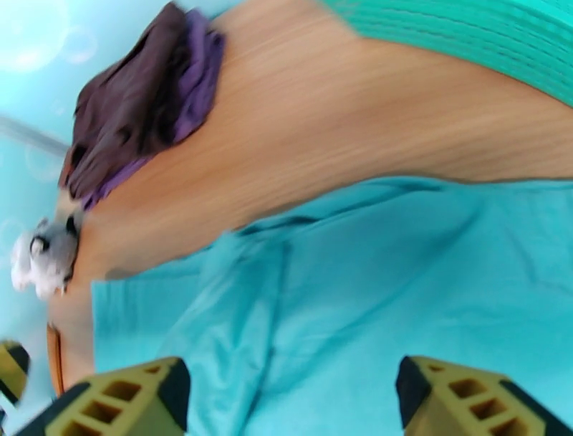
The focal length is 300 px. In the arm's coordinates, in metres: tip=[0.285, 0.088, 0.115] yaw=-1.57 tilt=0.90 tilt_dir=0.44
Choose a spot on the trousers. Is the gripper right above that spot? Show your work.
Trousers: at (401, 287)
Going straight down, the gripper lands at: (371, 347)
Gap right in the image ≈ 0.020 m
Gap up in the image ≈ 0.035 m
Image right, in the arm's axes = (cos(yaw), sin(yaw)) = (cos(-1.57), sin(-1.57)) = (0.001, -1.000)
Image up, in the arm's axes = (-sin(yaw), cos(yaw)) = (1.000, 0.001)
Move = gap right × image right + gap up × image up = 0.020 × (0.001, -1.000) + 0.035 × (1.000, 0.001) = (0.035, -0.020) m
Goal = tip + move = (0.285, 0.088) + (0.035, -0.020) = (0.320, 0.068) m
Length of the move = √(0.035² + (-0.020)²) = 0.040 m
Lined up (within 0.02 m)? 0.040 ≥ 0.02, so no
